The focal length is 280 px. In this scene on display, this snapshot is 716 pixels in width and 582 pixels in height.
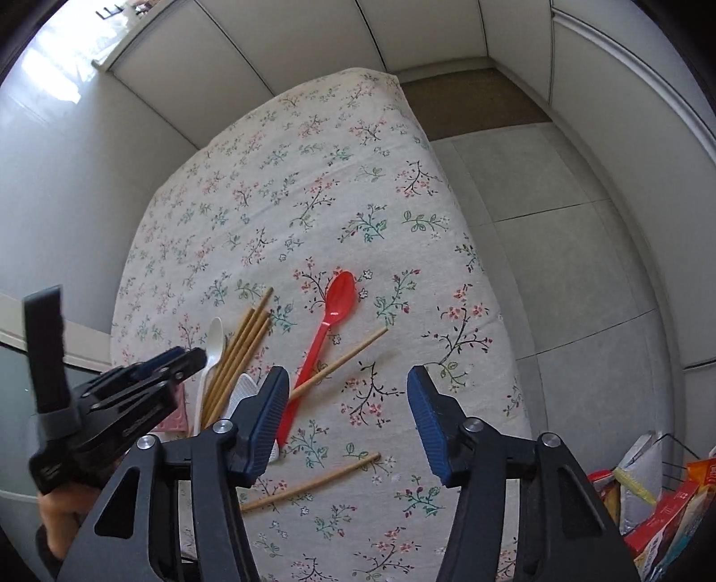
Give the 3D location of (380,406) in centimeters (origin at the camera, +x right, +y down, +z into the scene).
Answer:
(2.5, 8.6, 21.5)

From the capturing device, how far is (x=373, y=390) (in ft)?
0.724

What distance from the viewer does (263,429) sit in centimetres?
8.0

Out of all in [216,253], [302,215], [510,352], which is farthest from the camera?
[216,253]

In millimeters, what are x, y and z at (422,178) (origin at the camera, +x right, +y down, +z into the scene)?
(76, -129, 259)

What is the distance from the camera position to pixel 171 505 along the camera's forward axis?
0.165 feet

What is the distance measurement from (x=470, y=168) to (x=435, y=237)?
51.8 cm

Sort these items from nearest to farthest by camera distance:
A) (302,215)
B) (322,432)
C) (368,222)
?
(322,432) → (368,222) → (302,215)

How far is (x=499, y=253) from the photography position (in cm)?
51.7

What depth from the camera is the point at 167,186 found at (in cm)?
50.9

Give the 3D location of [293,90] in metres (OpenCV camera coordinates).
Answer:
(-0.110, -0.412, 0.408)

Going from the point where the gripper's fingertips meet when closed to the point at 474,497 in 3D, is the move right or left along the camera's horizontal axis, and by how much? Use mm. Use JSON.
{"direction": "right", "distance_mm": 28}

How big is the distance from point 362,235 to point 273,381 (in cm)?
19.2

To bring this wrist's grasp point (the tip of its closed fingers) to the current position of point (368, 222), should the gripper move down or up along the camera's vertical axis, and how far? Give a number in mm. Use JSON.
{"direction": "up", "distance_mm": 116}

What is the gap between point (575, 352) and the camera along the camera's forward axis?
0.402 metres

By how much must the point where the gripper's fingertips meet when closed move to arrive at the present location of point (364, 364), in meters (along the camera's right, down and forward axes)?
(0.011, 0.017, 0.101)

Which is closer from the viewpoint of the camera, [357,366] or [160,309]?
[357,366]

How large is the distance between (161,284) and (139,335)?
0.099 meters

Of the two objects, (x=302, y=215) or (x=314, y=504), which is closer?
(x=314, y=504)

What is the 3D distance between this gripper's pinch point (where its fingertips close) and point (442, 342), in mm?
109

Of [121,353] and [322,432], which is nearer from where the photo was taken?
[322,432]

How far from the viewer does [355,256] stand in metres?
0.261

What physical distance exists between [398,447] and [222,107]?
1.134 meters

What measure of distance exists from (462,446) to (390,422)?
0.149 metres

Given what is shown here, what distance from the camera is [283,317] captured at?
275 millimetres

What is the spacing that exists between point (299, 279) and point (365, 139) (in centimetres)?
19.9

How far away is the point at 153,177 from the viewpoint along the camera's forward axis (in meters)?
0.685
